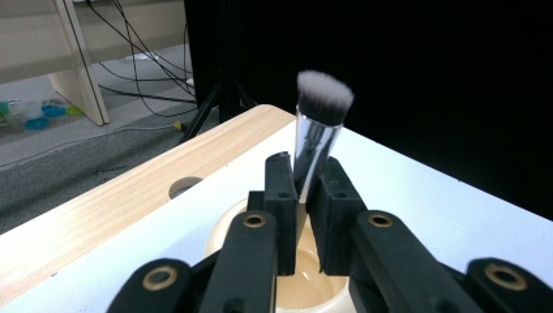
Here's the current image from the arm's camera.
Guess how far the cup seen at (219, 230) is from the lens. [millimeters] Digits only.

174

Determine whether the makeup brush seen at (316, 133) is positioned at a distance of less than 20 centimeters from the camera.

Yes

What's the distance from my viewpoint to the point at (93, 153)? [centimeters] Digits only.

130.2

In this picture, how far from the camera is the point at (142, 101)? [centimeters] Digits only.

169.2

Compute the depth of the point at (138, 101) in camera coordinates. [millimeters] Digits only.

1684

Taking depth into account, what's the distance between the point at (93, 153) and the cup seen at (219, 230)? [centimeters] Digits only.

139.2

